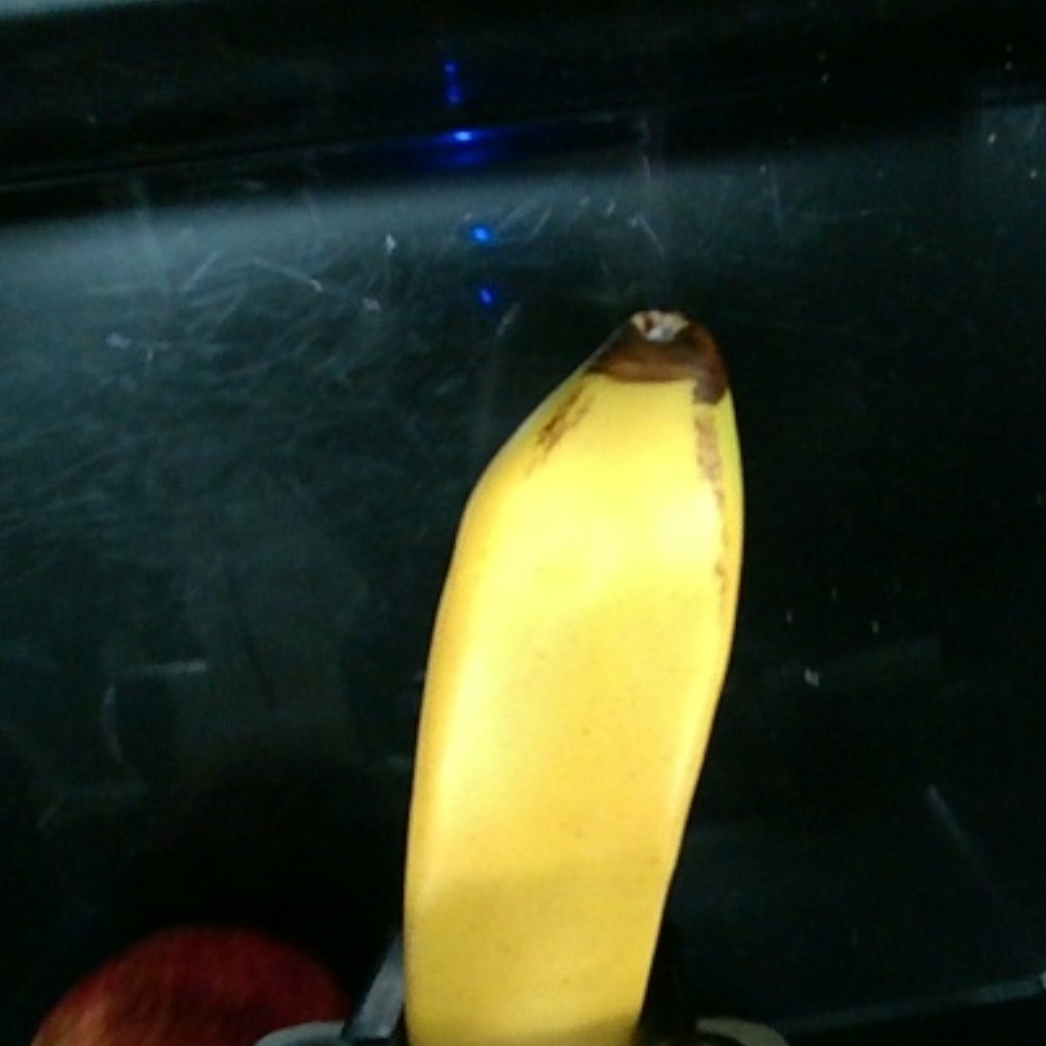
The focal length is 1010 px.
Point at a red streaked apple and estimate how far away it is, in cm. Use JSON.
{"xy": [185, 1003], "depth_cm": 19.5}
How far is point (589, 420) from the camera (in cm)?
10.7
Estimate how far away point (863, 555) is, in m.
0.21
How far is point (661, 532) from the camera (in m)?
0.10
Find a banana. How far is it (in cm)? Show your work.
Position in the image: (594, 583)
Edge pixels: (421, 736), (693, 790)
Size in the image = √((693 − 421)² + (790 − 736)²) = 277 px
True size ≈ 3.1 cm
Depth = focal length × true size ÷ size in the image = 1010 × 3.1 ÷ 277 = 11.3 cm
